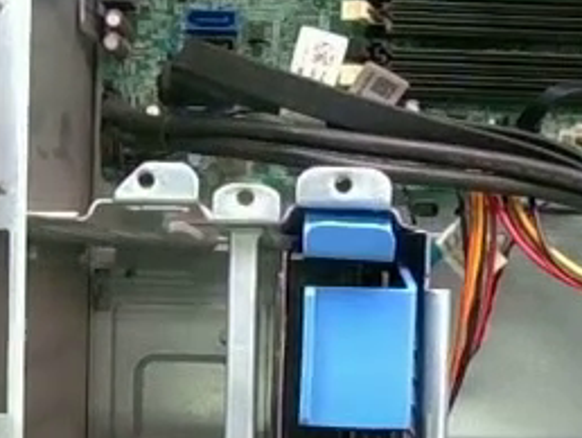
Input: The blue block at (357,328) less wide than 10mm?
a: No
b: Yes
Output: a
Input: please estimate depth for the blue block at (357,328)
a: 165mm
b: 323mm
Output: a
